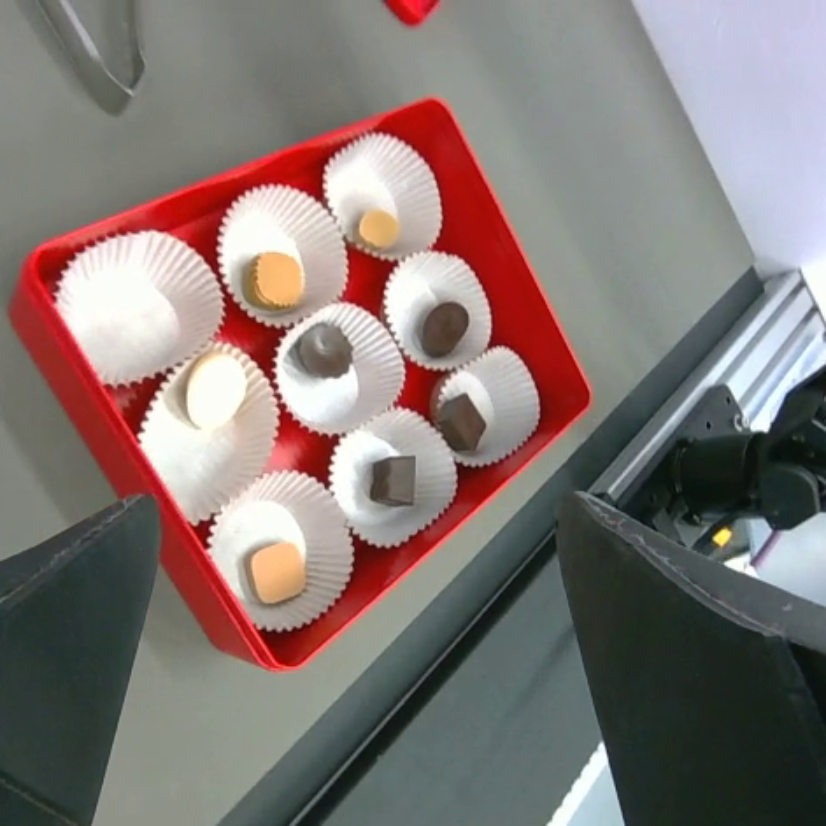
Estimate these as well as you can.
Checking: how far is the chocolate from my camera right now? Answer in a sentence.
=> The chocolate lies at roughly 36.0 centimeters from the camera.
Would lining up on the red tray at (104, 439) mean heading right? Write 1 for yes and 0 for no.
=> 0
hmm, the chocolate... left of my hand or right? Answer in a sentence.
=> Relative to my fingers, the chocolate is on my left.
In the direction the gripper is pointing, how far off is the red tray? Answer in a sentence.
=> The along-axis distance from the fingertips to the red tray works out to 9.7 centimeters.
